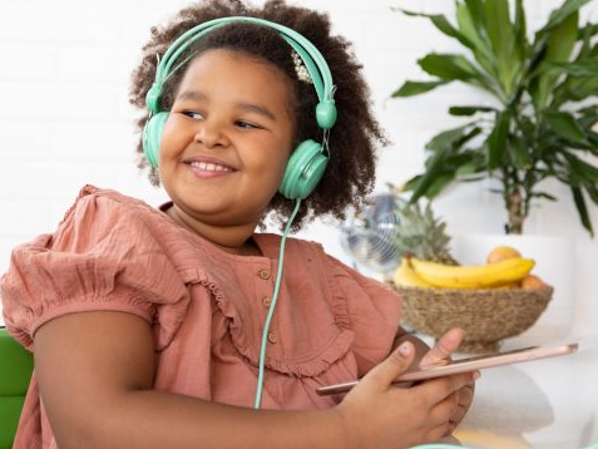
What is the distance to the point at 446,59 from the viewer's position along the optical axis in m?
2.28

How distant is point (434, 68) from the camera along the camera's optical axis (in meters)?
2.25

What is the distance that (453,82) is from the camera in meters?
2.51

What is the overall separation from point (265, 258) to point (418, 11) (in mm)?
1651

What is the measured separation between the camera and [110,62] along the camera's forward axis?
2450mm

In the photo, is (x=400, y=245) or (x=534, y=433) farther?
(x=400, y=245)

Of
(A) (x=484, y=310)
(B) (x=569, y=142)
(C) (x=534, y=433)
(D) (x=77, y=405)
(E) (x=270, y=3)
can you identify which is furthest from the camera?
(B) (x=569, y=142)

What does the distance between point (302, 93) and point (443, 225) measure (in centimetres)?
101

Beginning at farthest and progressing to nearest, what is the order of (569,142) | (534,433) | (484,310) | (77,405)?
1. (569,142)
2. (484,310)
3. (534,433)
4. (77,405)

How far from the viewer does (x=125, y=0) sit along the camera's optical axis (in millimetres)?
2456

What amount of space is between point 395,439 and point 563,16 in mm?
1701

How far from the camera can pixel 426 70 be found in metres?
2.26

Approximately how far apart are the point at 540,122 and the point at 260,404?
157 cm

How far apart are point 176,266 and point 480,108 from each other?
1643mm

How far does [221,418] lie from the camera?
0.79m

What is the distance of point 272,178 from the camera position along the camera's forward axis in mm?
1132

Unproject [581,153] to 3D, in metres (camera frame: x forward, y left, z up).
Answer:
(2.57, -0.86, 0.22)

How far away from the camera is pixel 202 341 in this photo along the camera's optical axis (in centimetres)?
89

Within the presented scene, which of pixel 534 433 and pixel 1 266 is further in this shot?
pixel 1 266

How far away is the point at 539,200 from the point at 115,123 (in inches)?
50.5

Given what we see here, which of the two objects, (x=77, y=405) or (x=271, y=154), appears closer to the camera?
(x=77, y=405)

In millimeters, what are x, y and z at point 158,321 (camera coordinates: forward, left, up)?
(888, 147, -102)

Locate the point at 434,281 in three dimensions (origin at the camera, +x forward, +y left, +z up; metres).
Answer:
(1.93, -0.31, -0.13)
